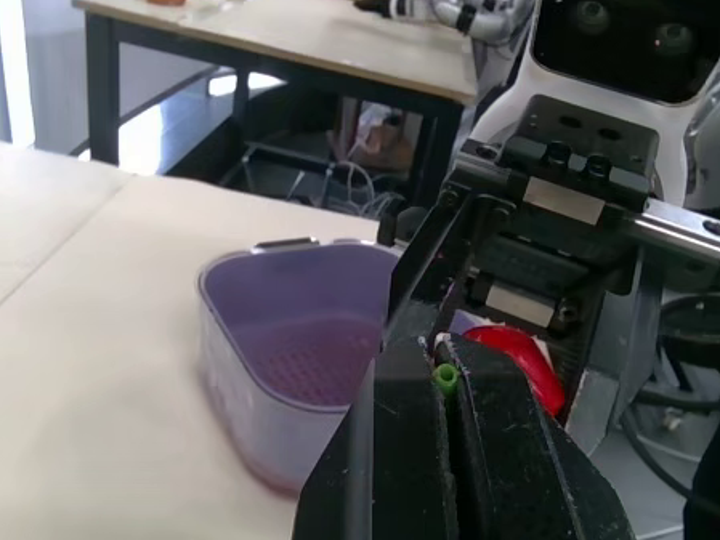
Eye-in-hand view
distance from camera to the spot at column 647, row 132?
about 5.9 in
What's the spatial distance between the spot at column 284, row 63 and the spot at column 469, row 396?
about 46.6 in
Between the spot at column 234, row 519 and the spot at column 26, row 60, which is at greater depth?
the spot at column 26, row 60
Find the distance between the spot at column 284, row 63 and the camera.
about 46.5 in
